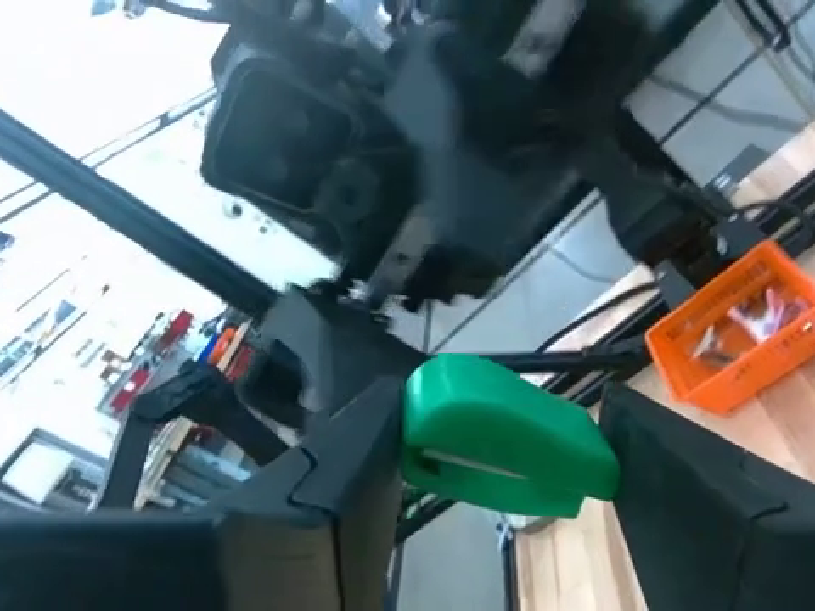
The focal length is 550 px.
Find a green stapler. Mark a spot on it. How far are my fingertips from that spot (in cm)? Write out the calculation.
Where the fingertips would meet: at (505, 401), depth: about 10.9 cm
Green stapler: at (506, 445), depth: about 9.0 cm
Forward = object depth - fingertip depth = 9.0 - 10.9 = -1.9 cm
Right of the fingertips: about -0.2 cm
Down from the fingertips: about 0.4 cm
Distance = sqrt(forward^2 + right^2 + down^2) = sqrt((-1.9)^2 + (-0.2)^2 + 0.4^2) = 2.0 cm
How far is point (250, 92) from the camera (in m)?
0.180
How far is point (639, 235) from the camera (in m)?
0.551
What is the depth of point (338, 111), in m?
0.189
